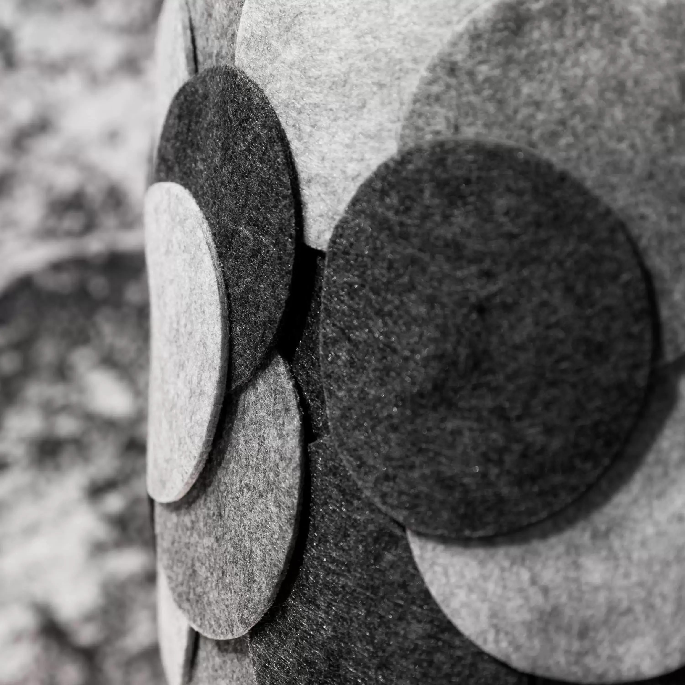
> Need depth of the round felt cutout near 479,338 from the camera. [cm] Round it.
I'd estimate 18 cm.
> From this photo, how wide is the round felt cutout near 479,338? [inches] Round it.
Looks like 2 in.
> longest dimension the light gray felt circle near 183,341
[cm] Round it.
That's around 6 cm.
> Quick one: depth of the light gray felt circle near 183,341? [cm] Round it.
23 cm, roughly.
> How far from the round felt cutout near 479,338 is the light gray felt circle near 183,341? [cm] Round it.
It's about 7 cm.
